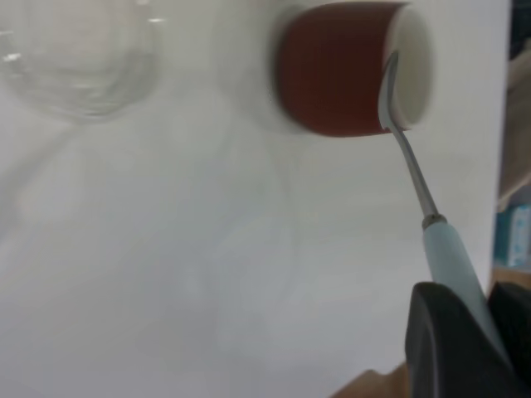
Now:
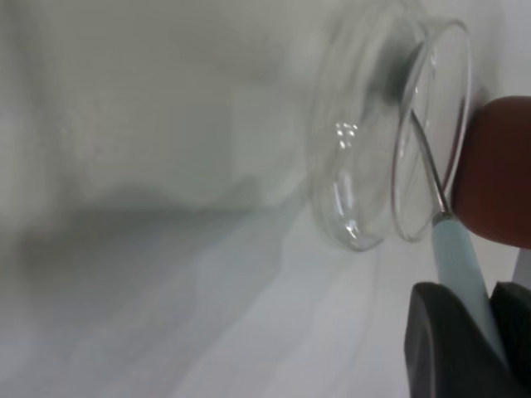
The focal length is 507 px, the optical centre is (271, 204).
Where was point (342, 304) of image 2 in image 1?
[116, 178]
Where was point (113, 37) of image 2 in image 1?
out of view
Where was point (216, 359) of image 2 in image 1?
out of view
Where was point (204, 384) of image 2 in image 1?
out of view
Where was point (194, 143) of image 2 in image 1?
out of view
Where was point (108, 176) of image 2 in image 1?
out of view
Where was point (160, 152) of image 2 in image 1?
out of view
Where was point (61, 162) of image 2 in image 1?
out of view
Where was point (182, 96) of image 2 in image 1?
out of view
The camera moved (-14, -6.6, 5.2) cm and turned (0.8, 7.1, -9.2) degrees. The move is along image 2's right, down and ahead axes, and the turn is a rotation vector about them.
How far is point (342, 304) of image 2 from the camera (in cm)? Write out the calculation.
Match in image 1: (116, 178)
Lens distortion: small
Without the rotation = (116, 178) rotated by (-0.8, -7.1, 9.2) degrees = (51, 153)
Disparity in x = 51 - 342 = -291 px
Pixels from centre = 51 - 271 = -220 px
Depth = (focal length · move right - pixels from centre · move ahead) / disparity = (507 · (-14) - (-220) · 5.2) / (-291) = (-7098 - (-1144)) / (-291) = -5954 / (-291) = 20.5 cm
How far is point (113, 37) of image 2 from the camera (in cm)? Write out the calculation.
Match in image 1: out of view, so can't triangulate
Estimated depth ≈ 8.8 cm
